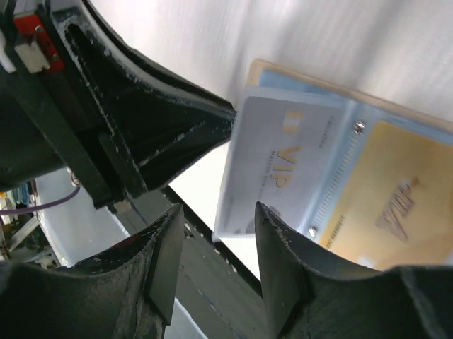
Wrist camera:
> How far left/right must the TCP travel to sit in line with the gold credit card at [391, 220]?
9.0 cm right
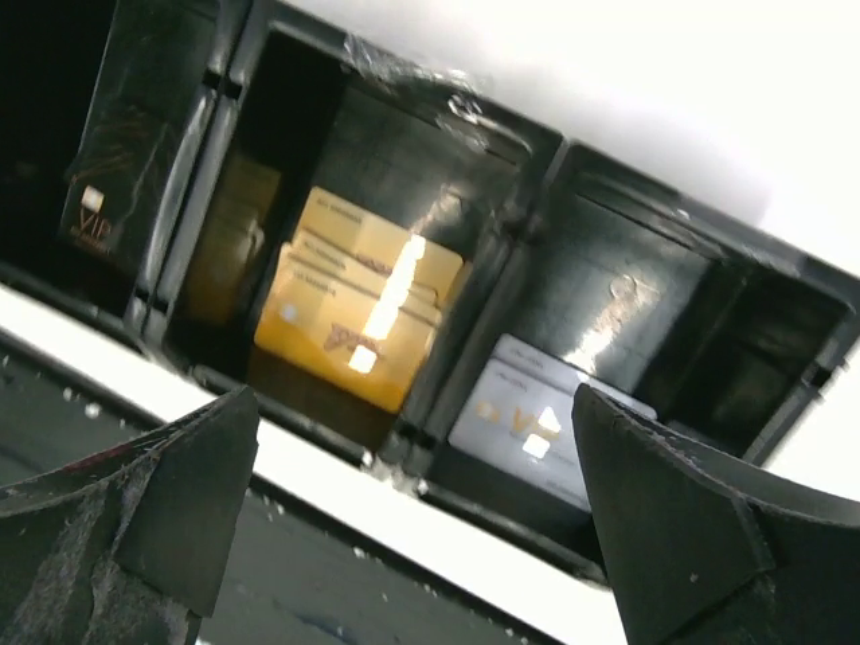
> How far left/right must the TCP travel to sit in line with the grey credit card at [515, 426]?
4.9 cm right
